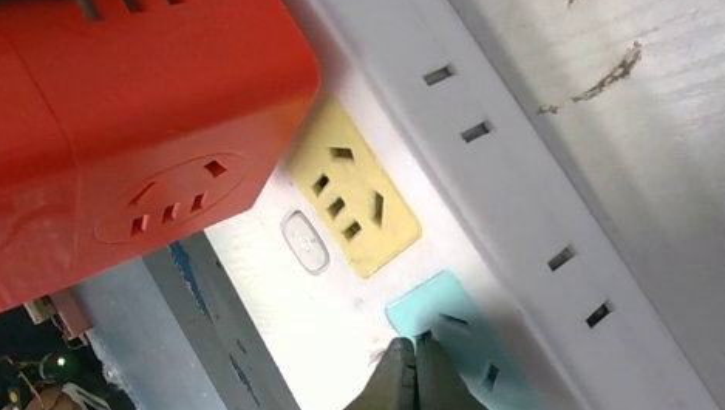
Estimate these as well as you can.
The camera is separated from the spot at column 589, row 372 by 11.4 cm.
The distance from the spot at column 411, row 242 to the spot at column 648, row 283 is 4.8 cm.
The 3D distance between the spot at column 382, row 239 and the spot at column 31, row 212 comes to 6.4 cm.
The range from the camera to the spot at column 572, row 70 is 12.2 cm.
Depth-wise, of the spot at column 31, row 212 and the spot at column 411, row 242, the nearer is the spot at column 31, row 212.
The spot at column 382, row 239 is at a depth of 13.7 cm.
